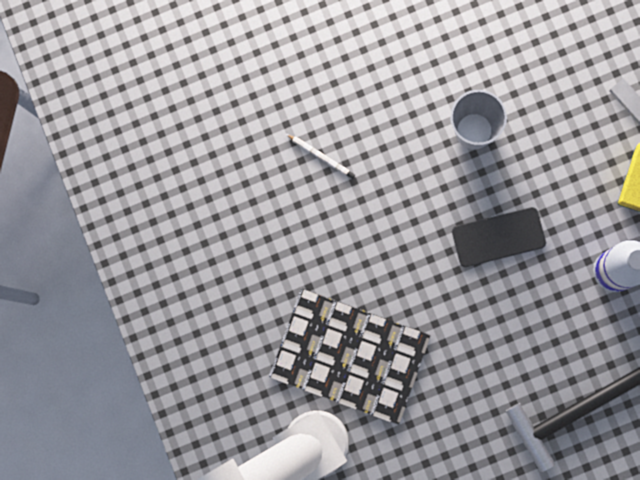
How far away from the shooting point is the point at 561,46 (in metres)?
1.949

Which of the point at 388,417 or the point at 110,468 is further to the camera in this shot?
the point at 110,468

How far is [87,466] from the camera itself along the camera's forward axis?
2.573 metres

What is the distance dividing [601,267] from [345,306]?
41.3cm

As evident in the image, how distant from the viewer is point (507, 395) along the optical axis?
1889 mm

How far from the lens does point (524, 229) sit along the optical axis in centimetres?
191.0

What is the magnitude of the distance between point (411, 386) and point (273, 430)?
0.776 ft

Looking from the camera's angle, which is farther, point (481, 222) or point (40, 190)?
point (40, 190)

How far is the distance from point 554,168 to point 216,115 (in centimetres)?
57.1

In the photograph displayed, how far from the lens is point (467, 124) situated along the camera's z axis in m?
1.940

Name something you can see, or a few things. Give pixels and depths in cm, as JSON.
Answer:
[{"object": "cup", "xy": [478, 118], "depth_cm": 194.0}, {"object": "book", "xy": [350, 356], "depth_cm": 190.4}]

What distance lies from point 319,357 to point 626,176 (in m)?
0.583

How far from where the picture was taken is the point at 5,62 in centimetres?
269.1

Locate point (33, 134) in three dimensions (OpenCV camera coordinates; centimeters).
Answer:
(-65.4, -24.1, 266.7)

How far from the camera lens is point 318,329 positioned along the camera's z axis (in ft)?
6.274

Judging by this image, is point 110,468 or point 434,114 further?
point 110,468

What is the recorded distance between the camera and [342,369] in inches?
74.89

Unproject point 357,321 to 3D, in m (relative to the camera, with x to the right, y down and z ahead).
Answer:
(0.061, 0.133, 1.910)
